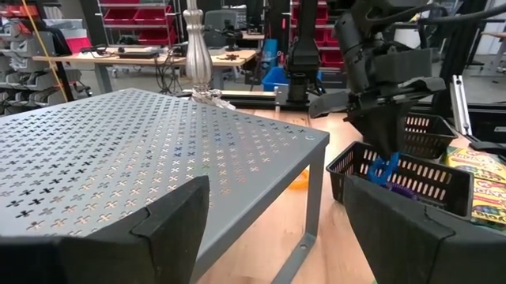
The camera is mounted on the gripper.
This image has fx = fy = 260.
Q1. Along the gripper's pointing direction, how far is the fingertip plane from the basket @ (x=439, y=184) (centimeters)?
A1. 21.1 cm forward.

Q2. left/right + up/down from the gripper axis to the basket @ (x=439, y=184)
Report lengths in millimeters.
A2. It's 241 mm to the right and 114 mm down in the gripper's frame.

